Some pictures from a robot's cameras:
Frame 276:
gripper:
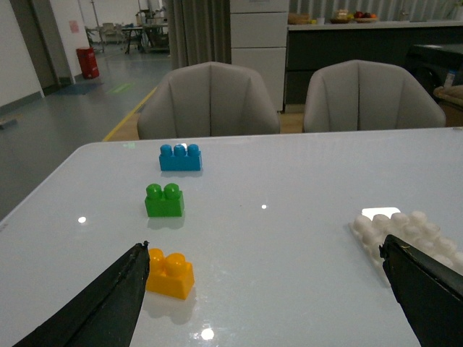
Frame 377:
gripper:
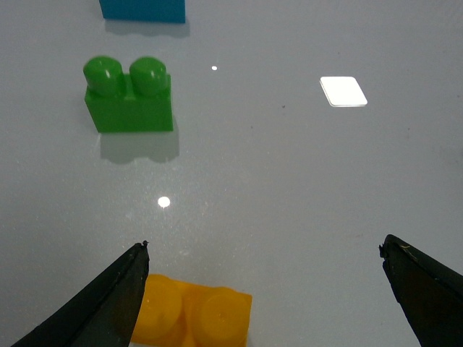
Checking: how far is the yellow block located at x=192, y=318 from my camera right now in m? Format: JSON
{"result_m": 0.13}

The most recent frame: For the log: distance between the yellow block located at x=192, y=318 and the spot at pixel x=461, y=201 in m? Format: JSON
{"result_m": 0.26}

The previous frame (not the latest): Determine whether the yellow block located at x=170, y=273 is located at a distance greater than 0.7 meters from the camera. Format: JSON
{"result": false}

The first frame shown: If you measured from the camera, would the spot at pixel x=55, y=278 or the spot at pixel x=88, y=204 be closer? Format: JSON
{"result": "spot at pixel x=55, y=278"}

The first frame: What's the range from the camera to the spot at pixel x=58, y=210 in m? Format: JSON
{"result_m": 0.58}

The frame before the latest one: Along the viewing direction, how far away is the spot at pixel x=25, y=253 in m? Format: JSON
{"result_m": 0.47}

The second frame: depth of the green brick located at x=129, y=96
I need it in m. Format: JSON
{"result_m": 0.22}

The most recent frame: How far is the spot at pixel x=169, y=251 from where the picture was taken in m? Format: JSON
{"result_m": 0.20}

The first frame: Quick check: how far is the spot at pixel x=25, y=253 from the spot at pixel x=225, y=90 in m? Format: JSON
{"result_m": 0.77}

